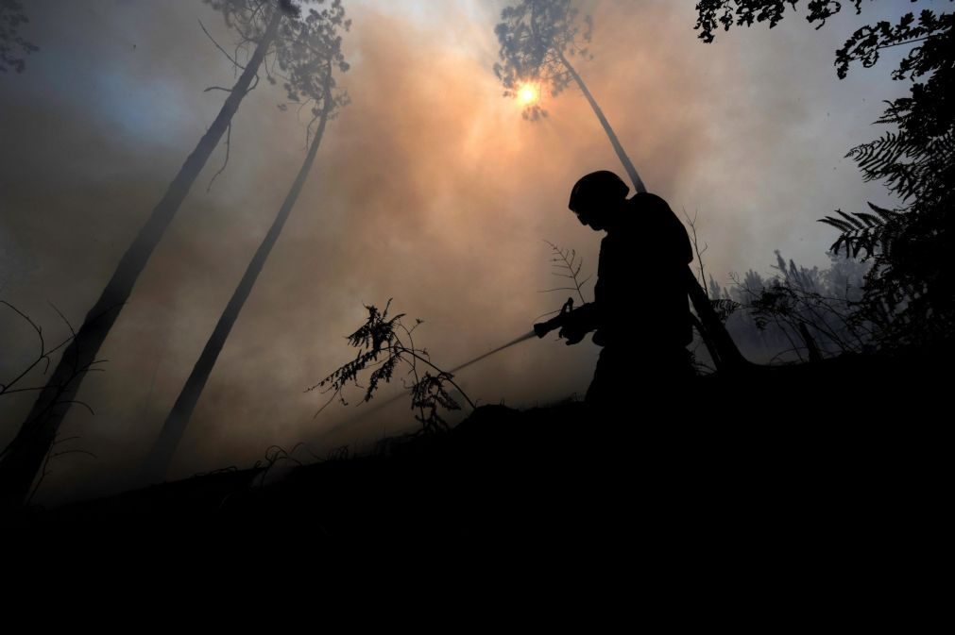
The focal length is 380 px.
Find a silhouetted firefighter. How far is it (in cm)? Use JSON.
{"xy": [632, 291], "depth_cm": 174.6}
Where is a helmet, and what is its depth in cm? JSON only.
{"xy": [598, 191], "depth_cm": 187.3}
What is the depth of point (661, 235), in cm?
174.0
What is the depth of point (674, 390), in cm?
158.1
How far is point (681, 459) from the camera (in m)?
1.323
